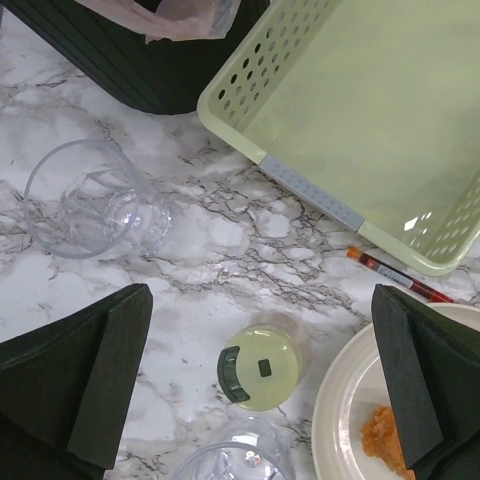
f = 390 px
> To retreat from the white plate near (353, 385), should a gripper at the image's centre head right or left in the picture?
Left.
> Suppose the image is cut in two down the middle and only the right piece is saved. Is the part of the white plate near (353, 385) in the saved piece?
Yes.
